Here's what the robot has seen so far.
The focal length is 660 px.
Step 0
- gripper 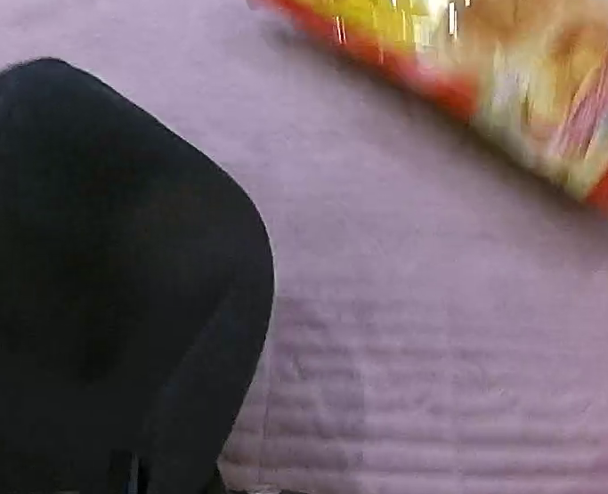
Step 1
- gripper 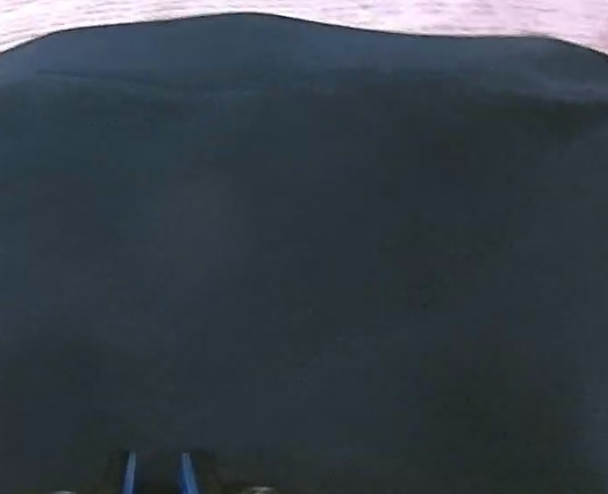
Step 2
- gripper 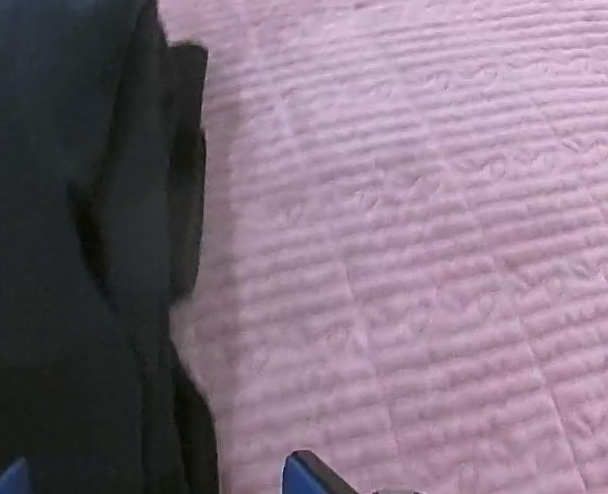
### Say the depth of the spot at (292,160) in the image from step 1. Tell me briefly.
Its depth is about 228 millimeters.

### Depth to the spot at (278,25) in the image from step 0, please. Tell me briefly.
The camera is 401 millimeters from the spot at (278,25) in the image from step 0.

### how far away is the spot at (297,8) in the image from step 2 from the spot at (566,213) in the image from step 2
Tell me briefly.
Looks like 204 millimeters.

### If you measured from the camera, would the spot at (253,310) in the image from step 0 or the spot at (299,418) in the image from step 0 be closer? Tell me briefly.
The spot at (253,310) in the image from step 0 is nearer the lens.

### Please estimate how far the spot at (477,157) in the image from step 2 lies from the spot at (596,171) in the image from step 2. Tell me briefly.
Close to 64 millimeters.

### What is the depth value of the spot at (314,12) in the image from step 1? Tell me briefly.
The spot at (314,12) in the image from step 1 sits about 438 millimeters away.

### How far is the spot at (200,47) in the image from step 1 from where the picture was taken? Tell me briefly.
287 millimeters or so.

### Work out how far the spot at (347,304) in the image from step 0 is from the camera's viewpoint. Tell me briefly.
The spot at (347,304) in the image from step 0 sits about 250 millimeters away.

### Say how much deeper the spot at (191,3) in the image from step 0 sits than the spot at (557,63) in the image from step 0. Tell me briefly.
Around 122 millimeters, I think.

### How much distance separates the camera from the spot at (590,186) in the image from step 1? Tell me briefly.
209 millimeters.

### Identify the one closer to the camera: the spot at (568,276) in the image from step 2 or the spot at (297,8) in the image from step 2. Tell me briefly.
The spot at (568,276) in the image from step 2 sits closer.

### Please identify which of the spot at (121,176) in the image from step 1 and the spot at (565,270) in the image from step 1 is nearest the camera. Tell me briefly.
Going with the spot at (565,270) in the image from step 1.

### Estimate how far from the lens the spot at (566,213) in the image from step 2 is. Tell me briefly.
The camera is 295 millimeters from the spot at (566,213) in the image from step 2.

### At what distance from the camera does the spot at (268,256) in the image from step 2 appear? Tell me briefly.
285 millimeters.

